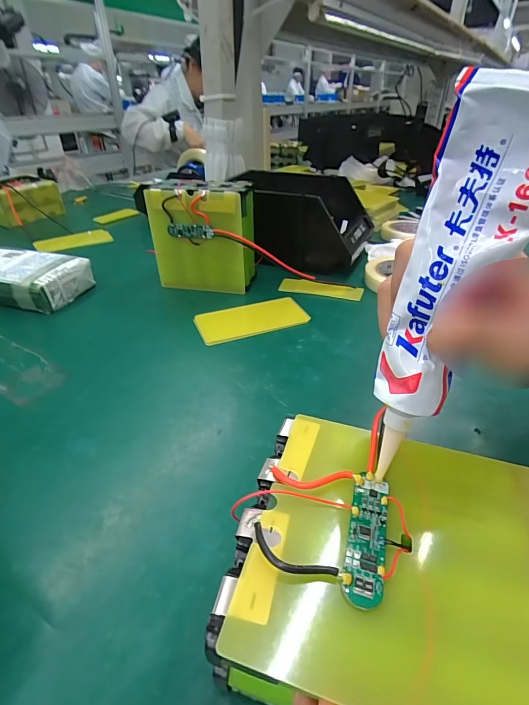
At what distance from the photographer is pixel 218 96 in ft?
2.013

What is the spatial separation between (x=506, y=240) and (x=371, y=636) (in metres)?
0.166

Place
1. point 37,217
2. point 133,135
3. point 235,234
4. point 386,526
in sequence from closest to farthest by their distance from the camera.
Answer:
point 386,526 → point 235,234 → point 37,217 → point 133,135

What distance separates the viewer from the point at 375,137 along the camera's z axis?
5.808ft

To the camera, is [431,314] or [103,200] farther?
[103,200]

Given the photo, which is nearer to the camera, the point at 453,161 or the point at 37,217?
the point at 453,161

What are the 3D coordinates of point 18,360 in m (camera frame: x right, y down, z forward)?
(-0.277, 0.009, 0.422)

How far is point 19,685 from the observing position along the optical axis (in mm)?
194

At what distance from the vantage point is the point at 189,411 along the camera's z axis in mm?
356

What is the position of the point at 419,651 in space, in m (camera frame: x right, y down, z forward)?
(0.062, 0.119, 0.148)

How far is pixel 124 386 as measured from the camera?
1.267 ft

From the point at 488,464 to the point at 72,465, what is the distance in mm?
301

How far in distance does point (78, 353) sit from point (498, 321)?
420 mm

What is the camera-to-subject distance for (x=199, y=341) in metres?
0.455

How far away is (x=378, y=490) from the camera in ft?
0.650

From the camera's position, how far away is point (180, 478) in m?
0.295

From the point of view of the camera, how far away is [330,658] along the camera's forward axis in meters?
0.144

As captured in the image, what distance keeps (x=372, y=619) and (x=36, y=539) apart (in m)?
0.227

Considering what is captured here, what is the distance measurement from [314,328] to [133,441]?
254 mm

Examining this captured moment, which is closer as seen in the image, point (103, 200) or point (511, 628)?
point (511, 628)

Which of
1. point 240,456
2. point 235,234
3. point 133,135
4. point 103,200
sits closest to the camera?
point 240,456

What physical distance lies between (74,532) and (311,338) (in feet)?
1.007

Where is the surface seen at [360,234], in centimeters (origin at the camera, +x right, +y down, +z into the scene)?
(15.9, -19.6, 61.9)
